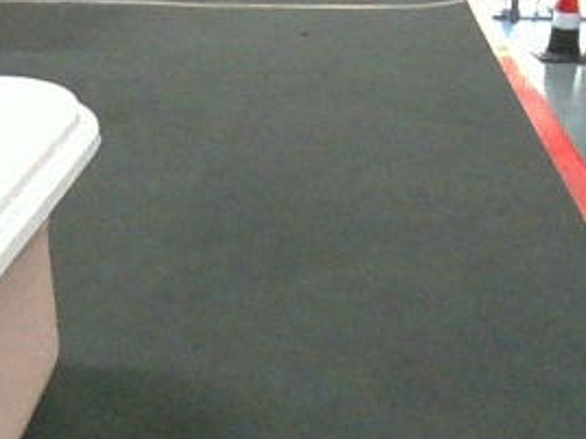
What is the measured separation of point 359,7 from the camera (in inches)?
58.27

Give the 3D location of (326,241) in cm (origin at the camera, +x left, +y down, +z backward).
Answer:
(-2.6, 1.8, -68.4)

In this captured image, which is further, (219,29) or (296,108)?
(219,29)

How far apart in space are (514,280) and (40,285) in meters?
0.336

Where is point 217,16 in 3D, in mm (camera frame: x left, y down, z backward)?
(118, -314, -1423)

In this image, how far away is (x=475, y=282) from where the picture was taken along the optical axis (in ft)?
2.036

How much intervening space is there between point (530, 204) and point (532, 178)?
0.062 metres

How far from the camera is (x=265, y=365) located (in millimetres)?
518

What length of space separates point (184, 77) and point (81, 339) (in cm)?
60.1

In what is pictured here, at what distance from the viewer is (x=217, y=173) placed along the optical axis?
0.819 meters

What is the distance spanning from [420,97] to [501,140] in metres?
0.155

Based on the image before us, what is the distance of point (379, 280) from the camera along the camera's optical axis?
2.047ft

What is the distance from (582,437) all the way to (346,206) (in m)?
0.341

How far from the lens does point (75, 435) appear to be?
0.452 meters

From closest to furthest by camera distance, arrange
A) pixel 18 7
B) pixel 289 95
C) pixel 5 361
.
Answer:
pixel 5 361 → pixel 289 95 → pixel 18 7

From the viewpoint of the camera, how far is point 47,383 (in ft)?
1.573

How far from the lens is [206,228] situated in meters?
0.705

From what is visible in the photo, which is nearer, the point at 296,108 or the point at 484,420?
the point at 484,420

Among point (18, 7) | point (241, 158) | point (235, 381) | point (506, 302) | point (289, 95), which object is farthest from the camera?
point (18, 7)

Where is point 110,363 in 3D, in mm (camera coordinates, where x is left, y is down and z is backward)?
(109, 87, -519)

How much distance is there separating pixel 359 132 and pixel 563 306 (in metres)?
0.383

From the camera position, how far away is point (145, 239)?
686 mm

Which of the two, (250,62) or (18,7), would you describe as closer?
(250,62)
